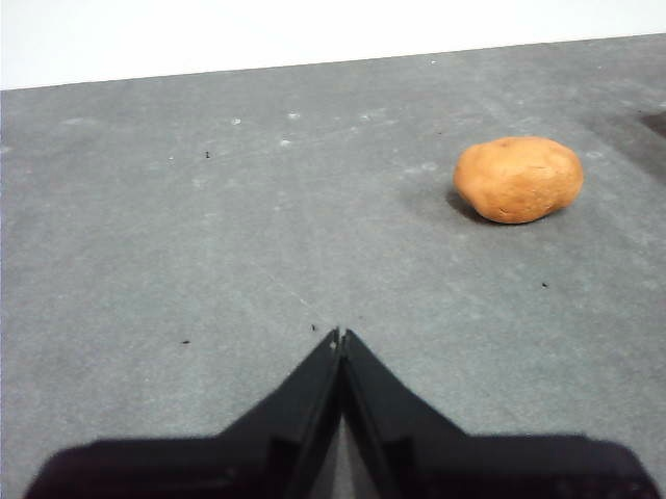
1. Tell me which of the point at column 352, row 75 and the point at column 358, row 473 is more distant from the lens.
the point at column 352, row 75
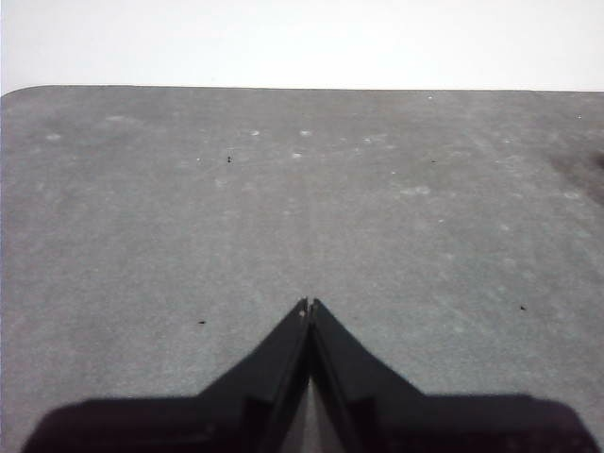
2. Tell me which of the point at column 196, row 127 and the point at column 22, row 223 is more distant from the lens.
the point at column 196, row 127
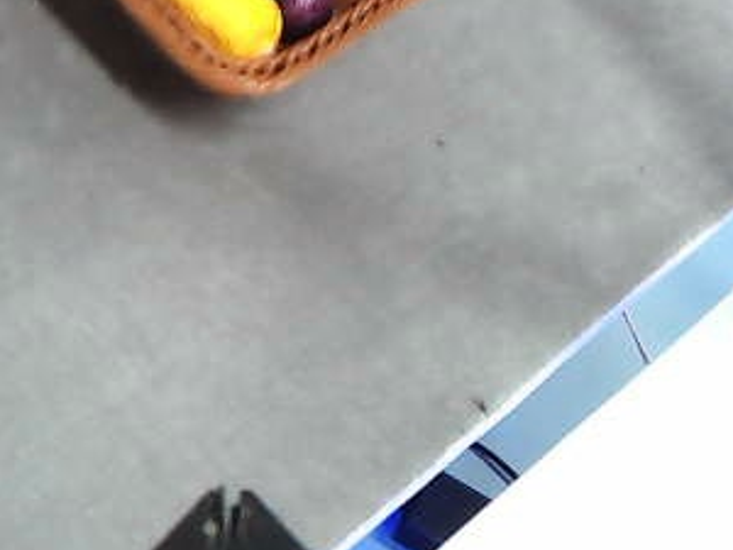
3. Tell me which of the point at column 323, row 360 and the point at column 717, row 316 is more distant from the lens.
the point at column 717, row 316
